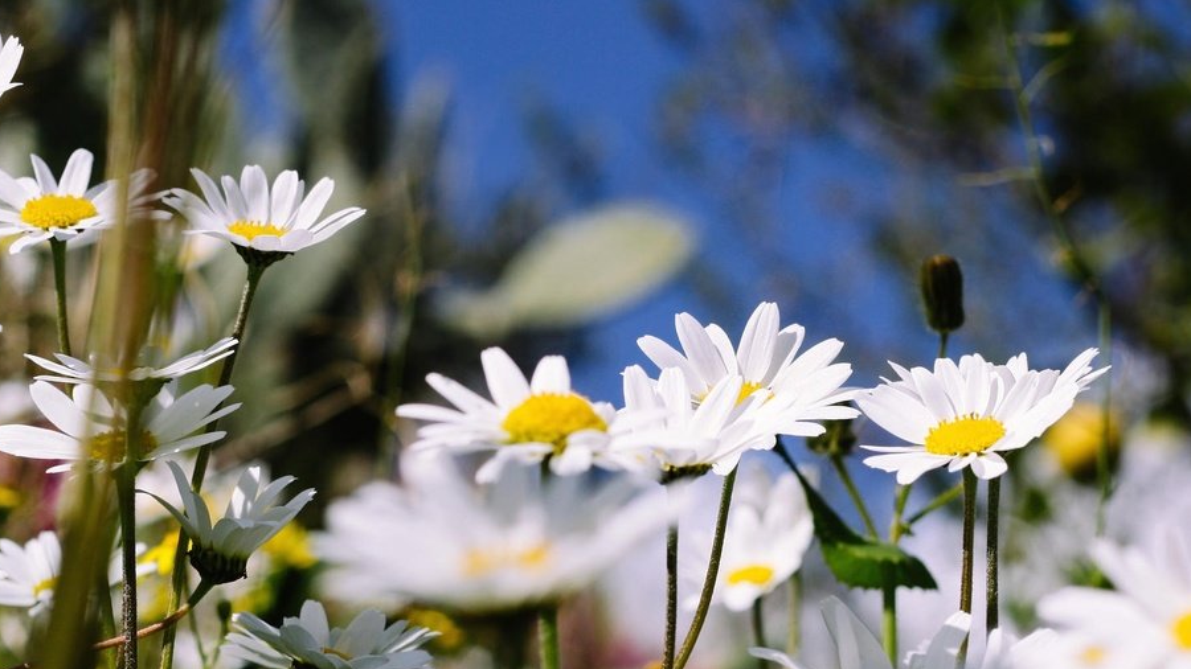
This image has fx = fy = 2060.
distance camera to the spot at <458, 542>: 21.1 cm
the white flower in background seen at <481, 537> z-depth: 21.3 cm
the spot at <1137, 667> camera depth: 19.9 cm
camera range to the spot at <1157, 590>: 21.0 cm
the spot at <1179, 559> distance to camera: 21.5 cm
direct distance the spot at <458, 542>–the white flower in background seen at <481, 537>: 0.3 cm
